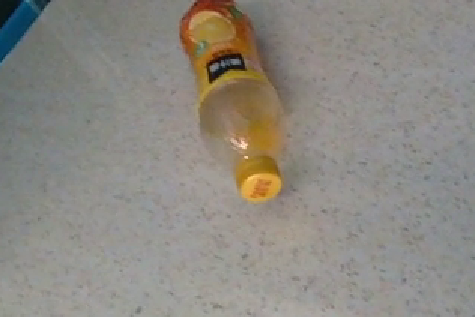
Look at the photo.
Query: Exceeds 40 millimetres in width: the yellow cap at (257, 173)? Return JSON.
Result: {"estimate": false}
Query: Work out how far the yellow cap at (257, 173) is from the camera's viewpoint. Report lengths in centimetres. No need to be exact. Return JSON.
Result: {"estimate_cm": 38}
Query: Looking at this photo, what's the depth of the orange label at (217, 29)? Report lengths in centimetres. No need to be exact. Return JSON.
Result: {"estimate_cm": 48}
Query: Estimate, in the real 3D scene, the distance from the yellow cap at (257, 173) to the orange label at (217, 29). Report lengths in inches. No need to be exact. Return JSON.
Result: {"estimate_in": 6}
